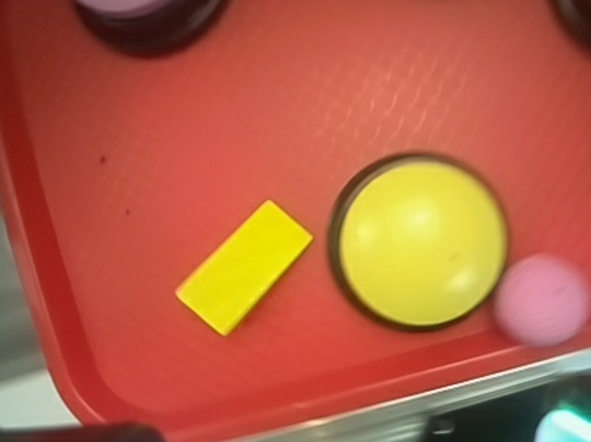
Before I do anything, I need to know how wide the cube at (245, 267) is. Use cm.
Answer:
3.1 cm
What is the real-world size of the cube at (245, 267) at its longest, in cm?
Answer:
6.4 cm
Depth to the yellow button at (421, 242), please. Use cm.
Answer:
20.4 cm
